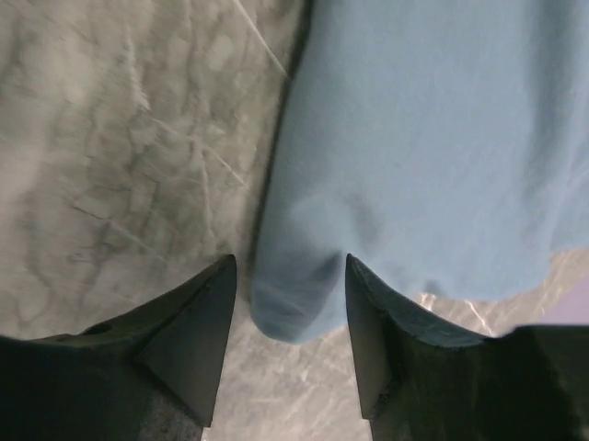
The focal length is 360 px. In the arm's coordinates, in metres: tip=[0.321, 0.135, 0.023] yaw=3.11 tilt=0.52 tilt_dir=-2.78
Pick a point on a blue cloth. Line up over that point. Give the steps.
Blue cloth: at (433, 160)
Going straight down, the gripper lands at: (280, 251)
Error right in the image ≈ 0.081 m
Error up in the image ≈ 0.022 m
Image right, in the arm's axes = (cos(yaw), sin(yaw)) = (cos(3.11), sin(3.11)) = (-1.000, 0.032)
Image up, in the arm's axes = (-sin(yaw), cos(yaw)) = (-0.032, -1.000)
Move = error right × image right + error up × image up = 0.081 × (-1.000, 0.032) + 0.022 × (-0.032, -1.000) = (-0.082, -0.019) m
New position = tip + move = (0.321, 0.135) + (-0.082, -0.019) = (0.239, 0.116) m
Distance to move = √((-0.082)² + (-0.019)²) = 0.084 m
Lined up already (within 0.02 m)? 0.084 ≥ 0.02, so no
